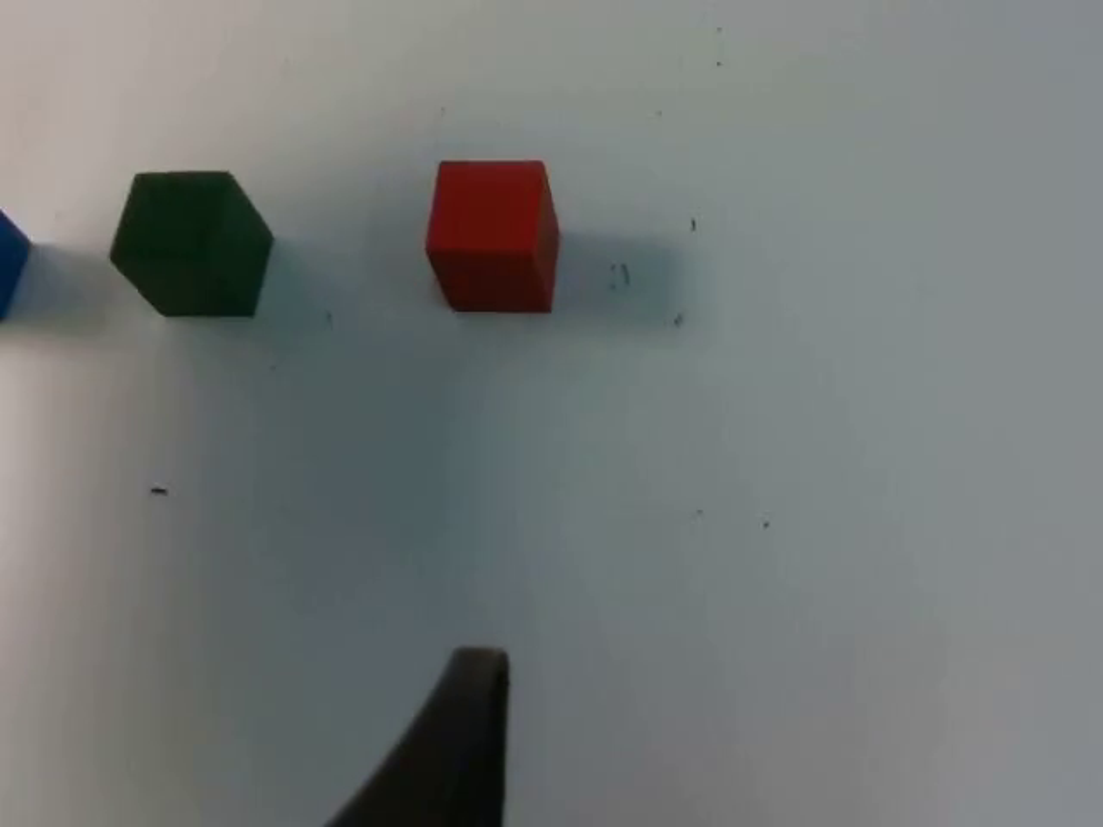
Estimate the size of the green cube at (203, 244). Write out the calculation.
True size ≈ 7.5 cm
Edge pixels: (112, 244), (271, 244)
Size in pixels = 271 − 112 = 159 px
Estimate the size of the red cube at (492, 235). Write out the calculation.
True size ≈ 6.7 cm
Edge pixels: (492, 162), (492, 310)
Size in pixels = 310 − 162 = 148 px
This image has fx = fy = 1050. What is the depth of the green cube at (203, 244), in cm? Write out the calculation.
Distance from the camera = focal length × true size / size in pixels = 1050 × 7.5 / 159 = 49.5 cm
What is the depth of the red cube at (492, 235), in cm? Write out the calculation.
Distance from the camera = focal length × true size / size in pixels = 1050 × 6.7 / 148 = 47.5 cm
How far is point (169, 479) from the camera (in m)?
0.49
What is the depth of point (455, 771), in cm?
8.8
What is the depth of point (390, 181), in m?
0.55
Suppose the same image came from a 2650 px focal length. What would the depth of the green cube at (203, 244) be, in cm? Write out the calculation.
Distance from the camera = focal length × true size / size in pixels = 2650 × 7.5 / 159 = 125.0 cm
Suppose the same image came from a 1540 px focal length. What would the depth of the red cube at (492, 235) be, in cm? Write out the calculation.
Distance from the camera = focal length × true size / size in pixels = 1540 × 6.7 / 148 = 69.7 cm
